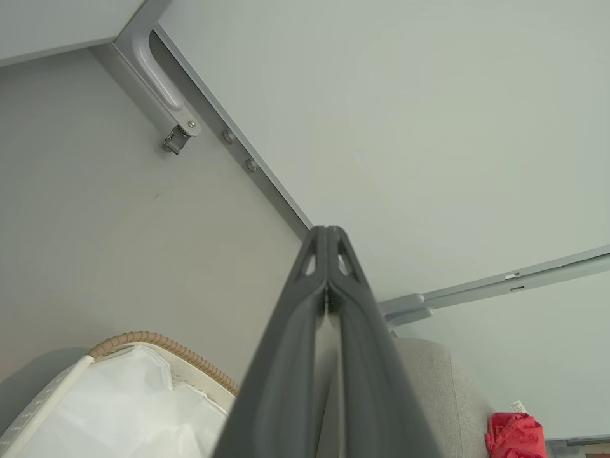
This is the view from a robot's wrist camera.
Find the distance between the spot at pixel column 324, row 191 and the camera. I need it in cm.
Somewhere near 84.3 cm.
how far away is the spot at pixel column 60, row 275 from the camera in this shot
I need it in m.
0.455 m or so.
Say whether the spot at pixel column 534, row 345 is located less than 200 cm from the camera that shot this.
yes
